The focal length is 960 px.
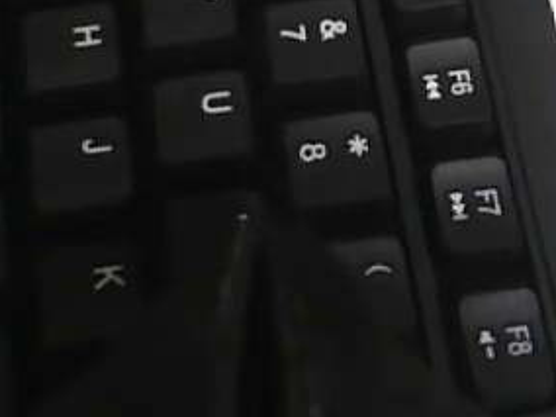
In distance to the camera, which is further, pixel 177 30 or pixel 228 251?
pixel 177 30

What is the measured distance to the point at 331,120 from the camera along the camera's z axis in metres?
0.14

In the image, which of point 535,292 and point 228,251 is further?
point 535,292

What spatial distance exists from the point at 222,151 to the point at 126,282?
23 mm

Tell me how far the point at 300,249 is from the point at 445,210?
4.1 centimetres

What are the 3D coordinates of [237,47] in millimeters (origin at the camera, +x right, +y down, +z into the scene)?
(-6, -25, 147)

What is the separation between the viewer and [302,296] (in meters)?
0.10

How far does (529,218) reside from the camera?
143 millimetres

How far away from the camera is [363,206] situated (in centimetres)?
14.2

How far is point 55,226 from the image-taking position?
141 mm

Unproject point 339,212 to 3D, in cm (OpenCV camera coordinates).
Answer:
(0.9, 0.0, 14.2)

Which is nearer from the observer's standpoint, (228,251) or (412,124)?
(228,251)

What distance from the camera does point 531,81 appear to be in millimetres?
148

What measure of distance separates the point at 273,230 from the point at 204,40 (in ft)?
0.15

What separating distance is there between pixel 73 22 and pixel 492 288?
0.07 meters

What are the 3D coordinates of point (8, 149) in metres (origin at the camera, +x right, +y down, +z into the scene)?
(-0.040, -0.009, 0.144)

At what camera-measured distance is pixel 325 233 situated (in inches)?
5.57

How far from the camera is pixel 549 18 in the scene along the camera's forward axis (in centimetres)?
15.0

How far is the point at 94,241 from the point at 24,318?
14 mm

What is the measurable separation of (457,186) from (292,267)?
0.156 ft

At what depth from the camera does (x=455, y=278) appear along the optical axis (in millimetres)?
141
